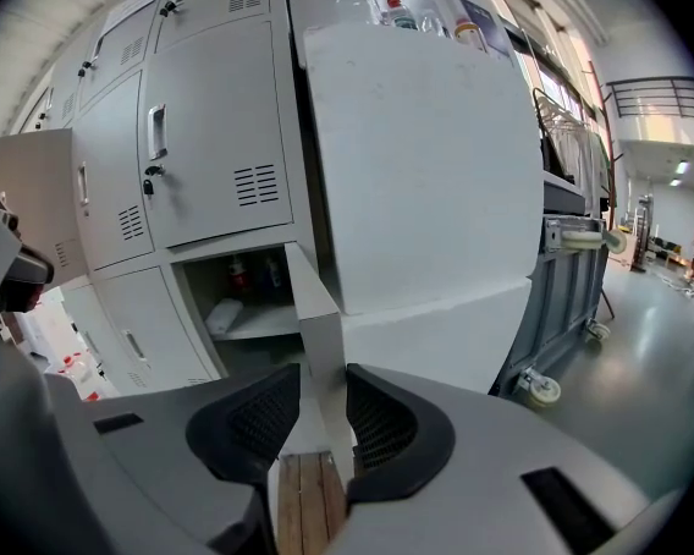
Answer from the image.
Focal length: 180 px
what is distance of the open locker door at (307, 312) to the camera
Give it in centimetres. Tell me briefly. The distance between the lens and the open locker door at (307, 312) is 10.0 cm.
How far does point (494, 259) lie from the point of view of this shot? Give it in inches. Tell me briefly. Point (494, 259) sits 13.1 in from the camera.
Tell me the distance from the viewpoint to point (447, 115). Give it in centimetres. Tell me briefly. The distance between the lens and point (447, 115) is 22.1 cm.
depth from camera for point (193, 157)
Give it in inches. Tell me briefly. The z-distance from the camera to point (193, 157) is 8.4 in.
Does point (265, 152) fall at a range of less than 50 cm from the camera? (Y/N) Y
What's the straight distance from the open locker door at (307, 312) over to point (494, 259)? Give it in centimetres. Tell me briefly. The 3D distance between the open locker door at (307, 312) and point (494, 259) comes to 40.5 cm.
